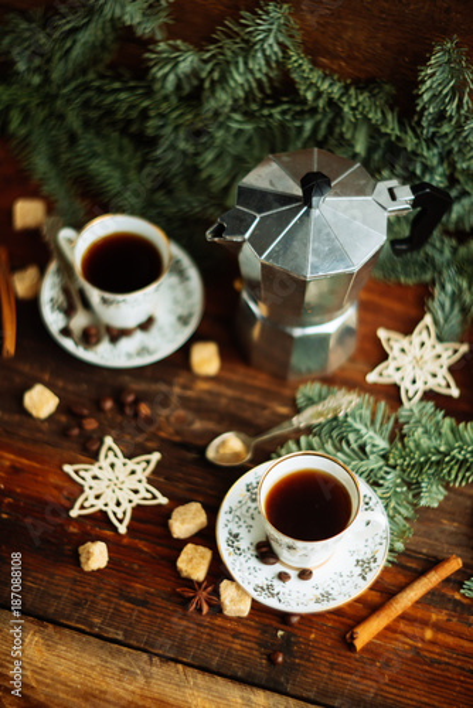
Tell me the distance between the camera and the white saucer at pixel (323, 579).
Approximately 0.693 m.
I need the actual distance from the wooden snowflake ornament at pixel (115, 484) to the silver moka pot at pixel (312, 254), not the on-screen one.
It's about 0.223 m.
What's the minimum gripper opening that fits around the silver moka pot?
I'd say 0.101 m.
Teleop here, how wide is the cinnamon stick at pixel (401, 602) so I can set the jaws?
roughly 0.012 m
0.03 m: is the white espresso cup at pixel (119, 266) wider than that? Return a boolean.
true
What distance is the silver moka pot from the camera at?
It's about 0.657 m away.
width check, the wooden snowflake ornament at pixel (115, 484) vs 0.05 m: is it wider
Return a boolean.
true
